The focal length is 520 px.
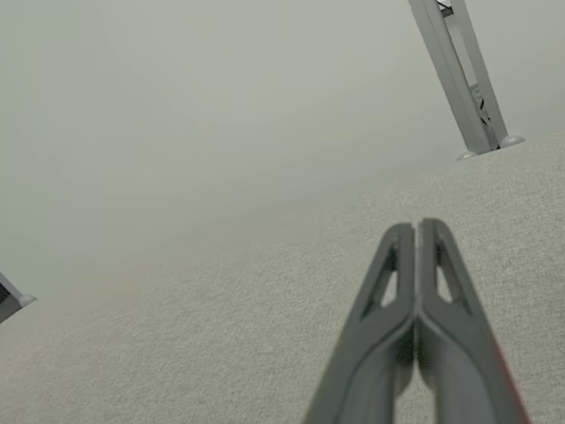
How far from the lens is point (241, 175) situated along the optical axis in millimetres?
844

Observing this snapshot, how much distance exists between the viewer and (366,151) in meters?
0.758

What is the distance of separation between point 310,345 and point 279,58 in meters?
0.475

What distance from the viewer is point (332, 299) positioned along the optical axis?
0.365 metres

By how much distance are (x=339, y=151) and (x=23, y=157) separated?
0.507 meters

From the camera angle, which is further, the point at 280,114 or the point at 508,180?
the point at 280,114

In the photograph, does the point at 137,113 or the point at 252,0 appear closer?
the point at 252,0

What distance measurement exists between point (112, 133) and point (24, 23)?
18.7 cm

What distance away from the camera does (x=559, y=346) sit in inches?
9.07

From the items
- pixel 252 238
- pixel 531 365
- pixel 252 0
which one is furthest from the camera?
pixel 252 0

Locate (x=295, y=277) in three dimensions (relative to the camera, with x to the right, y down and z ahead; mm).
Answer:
(11, 50, 417)

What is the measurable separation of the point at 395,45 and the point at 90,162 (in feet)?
1.719

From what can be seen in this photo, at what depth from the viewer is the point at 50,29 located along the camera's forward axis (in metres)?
0.779

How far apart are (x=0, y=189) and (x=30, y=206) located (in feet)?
0.168

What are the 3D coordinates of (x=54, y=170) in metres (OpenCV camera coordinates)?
(-0.355, -0.071, 0.927)

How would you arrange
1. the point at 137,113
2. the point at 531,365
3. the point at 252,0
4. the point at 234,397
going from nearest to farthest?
the point at 531,365, the point at 234,397, the point at 252,0, the point at 137,113

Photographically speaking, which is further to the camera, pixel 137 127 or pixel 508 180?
pixel 137 127

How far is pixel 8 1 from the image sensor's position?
30.30 inches

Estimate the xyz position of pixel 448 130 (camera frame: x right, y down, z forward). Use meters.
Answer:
(0.231, -0.113, 0.701)

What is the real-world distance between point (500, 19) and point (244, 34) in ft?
1.119

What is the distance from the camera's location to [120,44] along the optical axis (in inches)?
30.19

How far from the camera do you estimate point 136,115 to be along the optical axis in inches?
32.66

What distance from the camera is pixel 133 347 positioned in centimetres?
47.9
